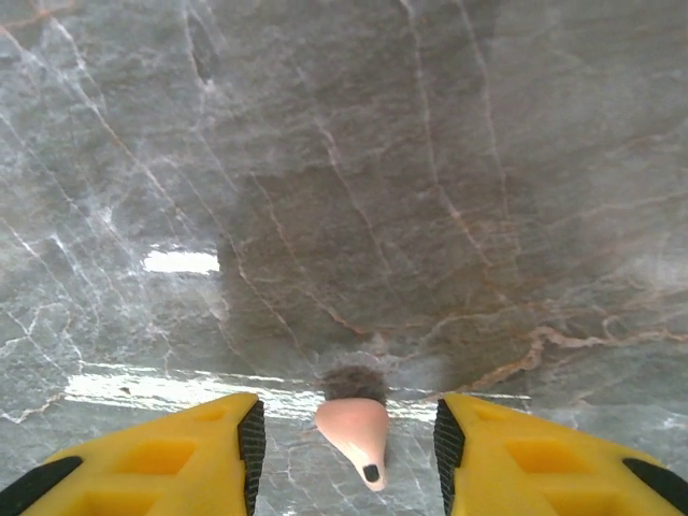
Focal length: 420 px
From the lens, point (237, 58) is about 67mm away.
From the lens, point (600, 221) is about 74mm away.
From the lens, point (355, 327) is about 90mm away.
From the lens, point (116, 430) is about 113mm away.
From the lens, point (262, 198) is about 78mm away.
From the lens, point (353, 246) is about 81mm away.
